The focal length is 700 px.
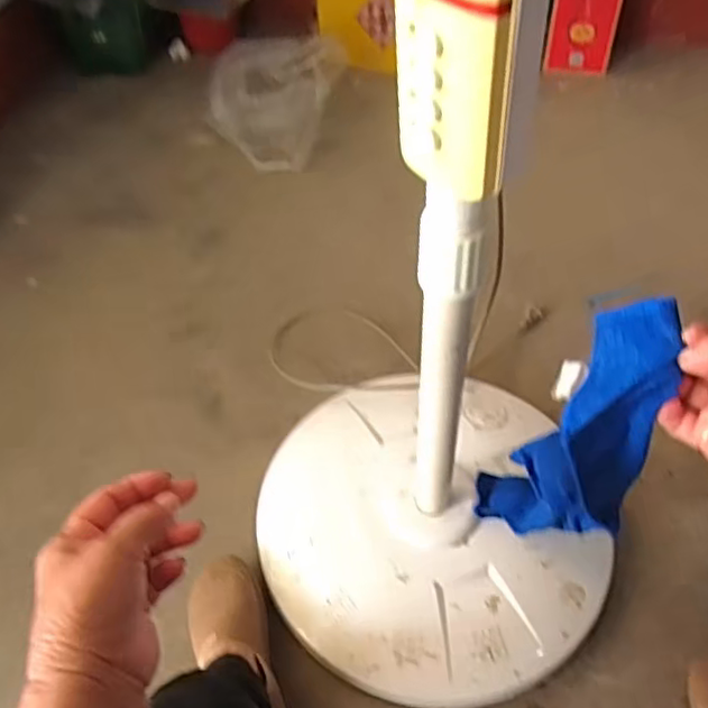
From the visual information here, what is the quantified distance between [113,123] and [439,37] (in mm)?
1367

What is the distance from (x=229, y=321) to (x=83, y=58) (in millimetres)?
967

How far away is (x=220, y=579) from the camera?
82.0 cm

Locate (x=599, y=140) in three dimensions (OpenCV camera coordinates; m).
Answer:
(0.499, -0.433, 1.425)

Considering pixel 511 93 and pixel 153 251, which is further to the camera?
pixel 153 251

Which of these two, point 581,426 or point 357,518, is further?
point 357,518

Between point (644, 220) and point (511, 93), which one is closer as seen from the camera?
point (511, 93)

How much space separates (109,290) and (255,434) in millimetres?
386

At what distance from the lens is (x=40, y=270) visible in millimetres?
1236

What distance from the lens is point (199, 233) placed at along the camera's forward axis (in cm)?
126.2

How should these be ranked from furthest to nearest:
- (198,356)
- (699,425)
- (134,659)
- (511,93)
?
(198,356), (699,425), (511,93), (134,659)

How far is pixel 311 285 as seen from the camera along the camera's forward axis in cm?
109.8

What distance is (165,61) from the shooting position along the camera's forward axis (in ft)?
5.580

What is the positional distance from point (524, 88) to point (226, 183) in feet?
3.437

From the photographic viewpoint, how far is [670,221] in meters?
1.257

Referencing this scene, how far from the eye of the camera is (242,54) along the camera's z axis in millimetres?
1417

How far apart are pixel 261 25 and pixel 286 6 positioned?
0.074 meters

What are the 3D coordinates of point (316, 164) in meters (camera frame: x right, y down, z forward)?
(-0.072, -0.368, 1.349)

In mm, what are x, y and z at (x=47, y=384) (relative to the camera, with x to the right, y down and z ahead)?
(-481, 47, 1084)

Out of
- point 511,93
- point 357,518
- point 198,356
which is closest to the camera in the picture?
point 511,93

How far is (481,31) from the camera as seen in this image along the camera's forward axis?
0.365 metres

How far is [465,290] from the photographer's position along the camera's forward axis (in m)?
0.538

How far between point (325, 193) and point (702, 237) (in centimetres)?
65.9
